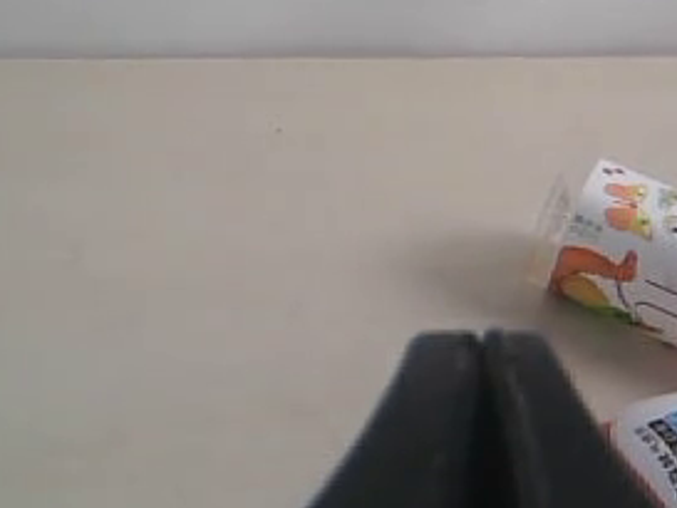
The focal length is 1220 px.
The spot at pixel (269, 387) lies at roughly 53 centimeters from the camera.
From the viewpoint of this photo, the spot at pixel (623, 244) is 58 centimeters away.
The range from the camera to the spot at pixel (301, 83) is 73 centimeters.
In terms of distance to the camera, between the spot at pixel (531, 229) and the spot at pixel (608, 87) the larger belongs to the spot at pixel (608, 87).
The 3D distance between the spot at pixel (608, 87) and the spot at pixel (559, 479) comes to 75 centimeters.
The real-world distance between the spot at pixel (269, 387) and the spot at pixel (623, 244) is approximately 18 centimeters.
